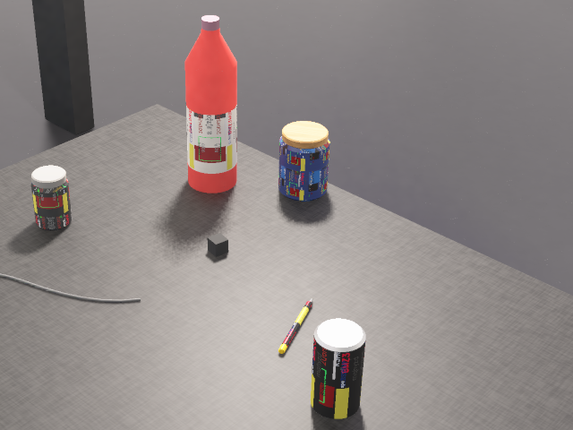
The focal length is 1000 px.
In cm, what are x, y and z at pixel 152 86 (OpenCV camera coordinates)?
(-56.5, -54.2, 424.0)

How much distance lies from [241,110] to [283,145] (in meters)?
2.360

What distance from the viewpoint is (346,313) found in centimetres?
150.9

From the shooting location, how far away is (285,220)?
1722mm

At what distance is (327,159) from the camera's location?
1.755 metres

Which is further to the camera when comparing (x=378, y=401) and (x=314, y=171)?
(x=314, y=171)

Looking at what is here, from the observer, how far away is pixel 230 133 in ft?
5.729

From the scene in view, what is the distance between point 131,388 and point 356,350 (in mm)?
320

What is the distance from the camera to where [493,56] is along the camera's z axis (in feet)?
15.117

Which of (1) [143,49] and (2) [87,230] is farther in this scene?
(1) [143,49]

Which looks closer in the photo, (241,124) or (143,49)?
(241,124)

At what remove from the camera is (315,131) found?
174.5 centimetres

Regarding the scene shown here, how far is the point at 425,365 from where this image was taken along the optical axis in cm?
141.2

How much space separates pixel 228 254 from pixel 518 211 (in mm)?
2048

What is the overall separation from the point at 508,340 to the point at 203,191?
2.023 feet

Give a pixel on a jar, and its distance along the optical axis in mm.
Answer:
(51, 197), 1636 mm

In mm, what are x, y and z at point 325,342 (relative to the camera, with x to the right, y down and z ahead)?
(49, 160, 1259)

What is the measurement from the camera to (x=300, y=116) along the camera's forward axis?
13.269ft
